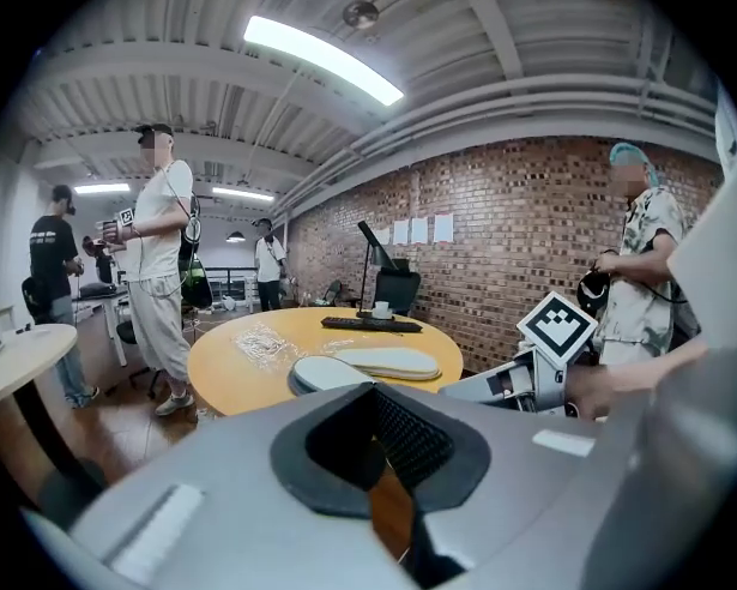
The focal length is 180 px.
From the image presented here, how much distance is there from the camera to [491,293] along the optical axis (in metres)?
1.489

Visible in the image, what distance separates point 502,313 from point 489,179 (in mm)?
1296

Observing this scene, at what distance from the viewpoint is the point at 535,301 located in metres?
1.217

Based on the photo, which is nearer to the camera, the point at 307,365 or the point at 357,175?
the point at 307,365

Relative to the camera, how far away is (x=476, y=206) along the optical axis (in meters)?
1.512

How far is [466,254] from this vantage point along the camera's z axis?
1.638 metres

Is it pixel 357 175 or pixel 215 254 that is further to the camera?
pixel 215 254

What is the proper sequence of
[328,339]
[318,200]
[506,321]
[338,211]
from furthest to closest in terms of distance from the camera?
[318,200], [338,211], [506,321], [328,339]

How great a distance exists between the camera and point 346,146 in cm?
194.3

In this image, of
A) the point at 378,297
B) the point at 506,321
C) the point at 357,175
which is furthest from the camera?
the point at 357,175

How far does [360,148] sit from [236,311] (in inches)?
155.20

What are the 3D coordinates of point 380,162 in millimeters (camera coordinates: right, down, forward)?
(174, -1969, 2331)

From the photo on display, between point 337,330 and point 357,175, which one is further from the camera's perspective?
point 357,175

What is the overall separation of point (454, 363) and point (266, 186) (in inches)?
199.27

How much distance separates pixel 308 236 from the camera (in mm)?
3938

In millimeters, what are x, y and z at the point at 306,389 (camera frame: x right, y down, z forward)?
(-130, 196, 340)

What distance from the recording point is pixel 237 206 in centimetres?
413.9

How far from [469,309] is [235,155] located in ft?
12.588

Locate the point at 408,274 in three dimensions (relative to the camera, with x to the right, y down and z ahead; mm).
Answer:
(381, -204, 1711)

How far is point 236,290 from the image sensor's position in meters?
4.070

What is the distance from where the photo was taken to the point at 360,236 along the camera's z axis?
2713 mm

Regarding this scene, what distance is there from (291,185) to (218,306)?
129.78 inches

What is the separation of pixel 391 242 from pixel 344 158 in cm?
154.9
